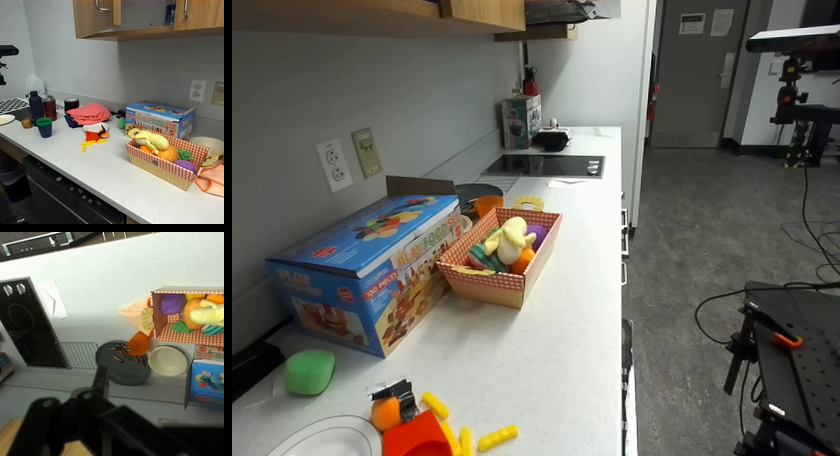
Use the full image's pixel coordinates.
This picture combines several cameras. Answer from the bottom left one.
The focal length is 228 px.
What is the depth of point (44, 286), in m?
0.937
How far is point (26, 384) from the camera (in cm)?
130.0
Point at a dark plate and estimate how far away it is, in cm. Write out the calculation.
Pixel: (123, 372)
Endpoints: (99, 347), (146, 381)
Span in the image = √((146 - 99)² + (381 - 347)²) = 58 px
Actual span ≈ 25.7 cm
Distance = focal length × actual span / span in the image = 228 × 25.7 / 58 = 101.0 cm
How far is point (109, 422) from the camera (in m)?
0.089
